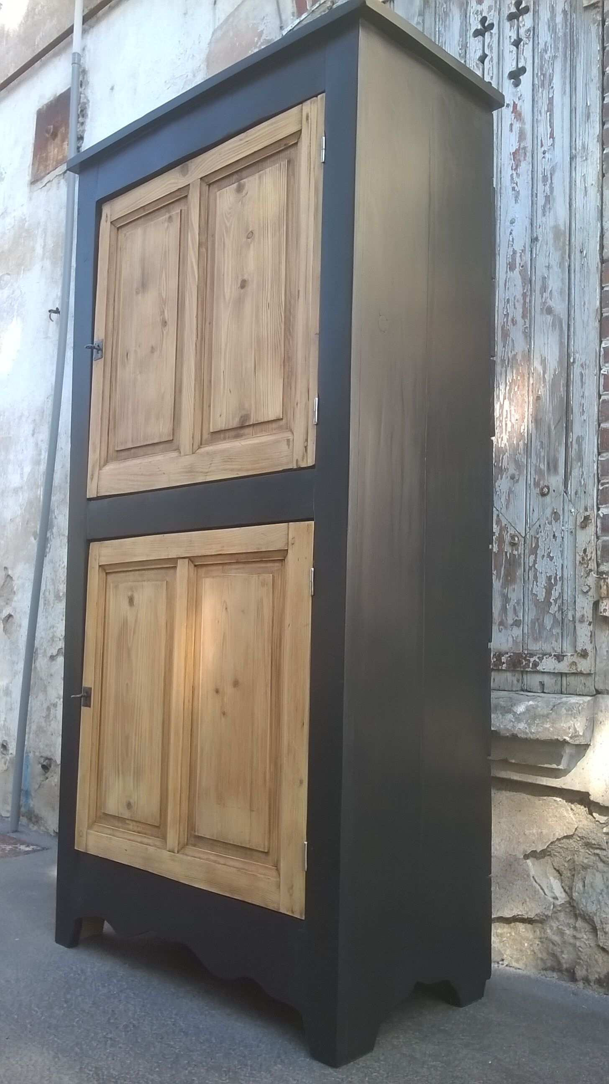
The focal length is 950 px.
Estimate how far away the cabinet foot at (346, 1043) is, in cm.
166.9
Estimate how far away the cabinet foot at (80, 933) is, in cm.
220.5
